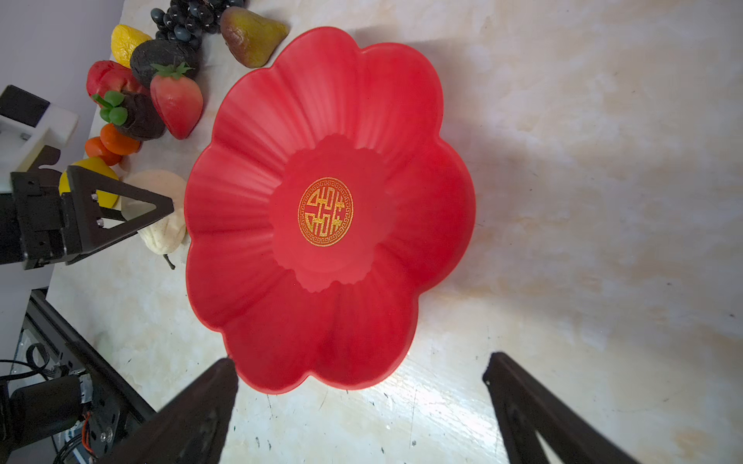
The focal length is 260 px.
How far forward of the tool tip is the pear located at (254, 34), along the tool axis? About 10.3 in.
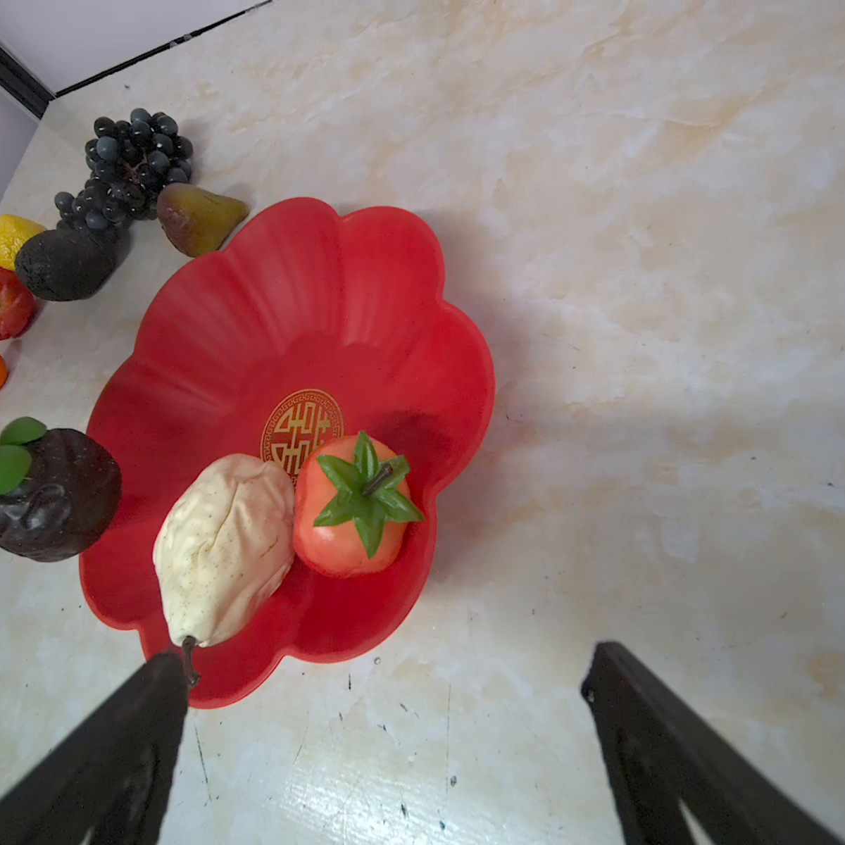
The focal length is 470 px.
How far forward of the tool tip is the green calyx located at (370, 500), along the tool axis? About 3.8 in.
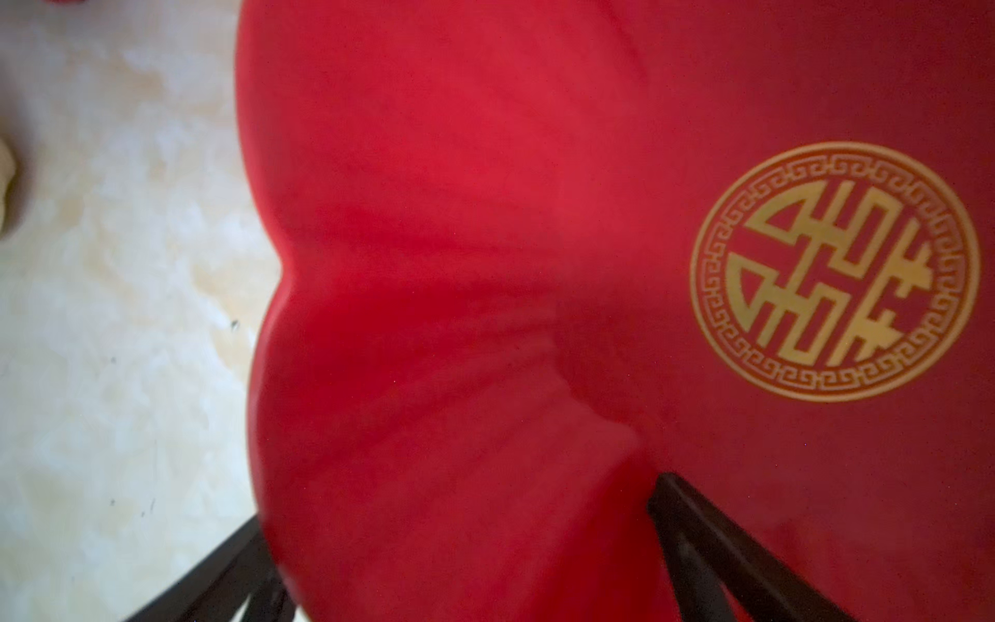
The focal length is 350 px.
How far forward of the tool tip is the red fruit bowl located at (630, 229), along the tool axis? About 1.3 in.
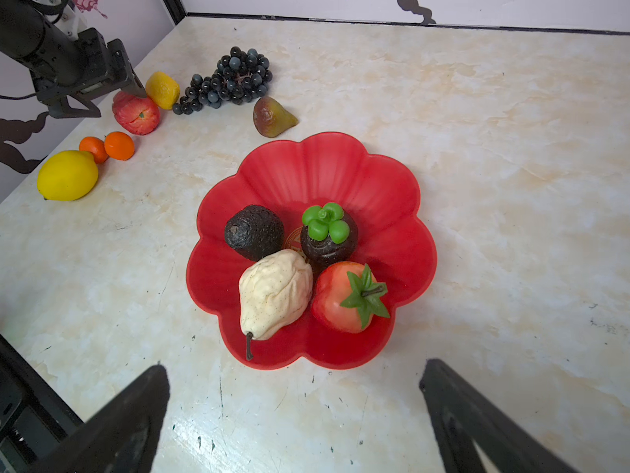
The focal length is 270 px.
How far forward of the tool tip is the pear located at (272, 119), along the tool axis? About 13.7 in.
